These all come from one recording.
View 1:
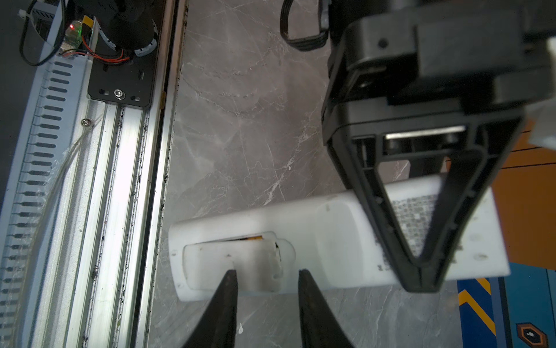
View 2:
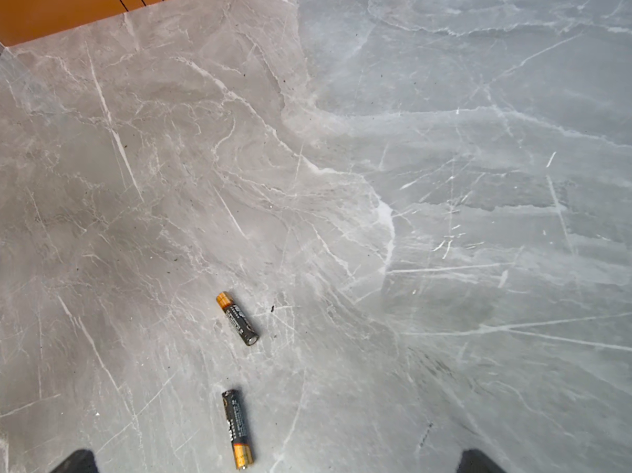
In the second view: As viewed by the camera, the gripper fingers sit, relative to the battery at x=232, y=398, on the right.
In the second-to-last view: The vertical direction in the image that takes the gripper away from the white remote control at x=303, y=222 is down.
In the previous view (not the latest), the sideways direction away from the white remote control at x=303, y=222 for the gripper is left.
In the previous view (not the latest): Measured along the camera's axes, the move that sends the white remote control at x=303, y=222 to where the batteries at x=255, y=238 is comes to 2.6 cm to the left, 0.9 cm down and 0.4 cm forward.
